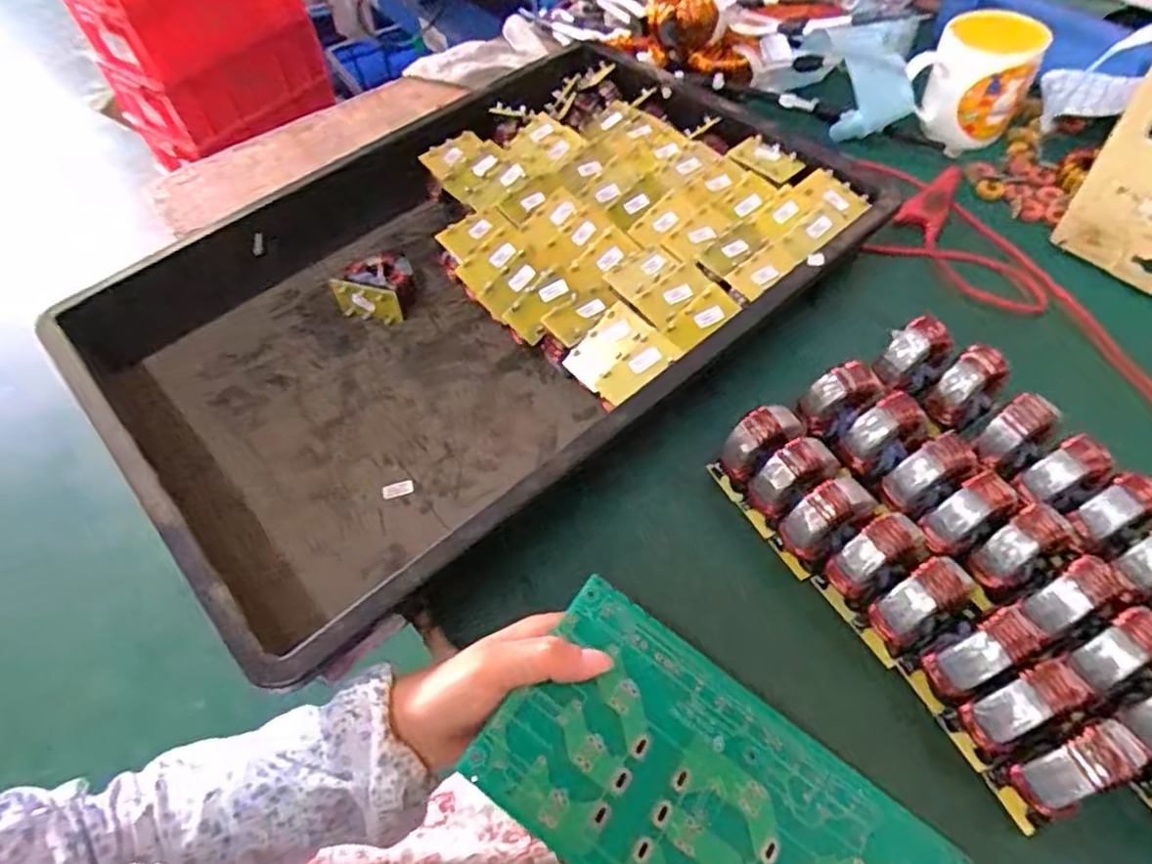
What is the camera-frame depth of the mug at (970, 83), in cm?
64.5
